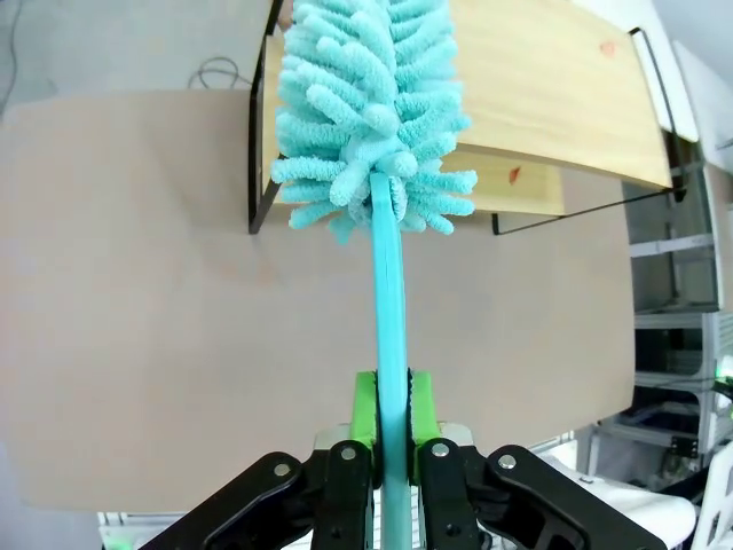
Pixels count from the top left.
Prompt: Work out how far point (72, 242) is from point (625, 455). I need it in cm. Just the number.
Response: 294

Prompt: Estimate depth: point (72, 242). I need it in cm. Just the number.
Response: 46

Prompt: Estimate the camera's range to point (435, 344). I need it in cm. Just the number.
Response: 63

Prompt: I want the one farther from the camera, point (452, 398) or point (717, 378).
Response: point (717, 378)

Prompt: Give me the direct distance from point (241, 253) to point (435, 344). I need it in cm. Just the number.
Response: 32

Prompt: Tell me how far it is between point (452, 398) and point (603, 380). I need it in cm. Just the number.
Response: 38

Prompt: Depth estimate for point (603, 380), please. I need it in cm. Just the number.
Response: 76

Prompt: How much further from the lens than point (241, 253) is point (625, 455)? I need it in cm. Just the number.
Response: 162

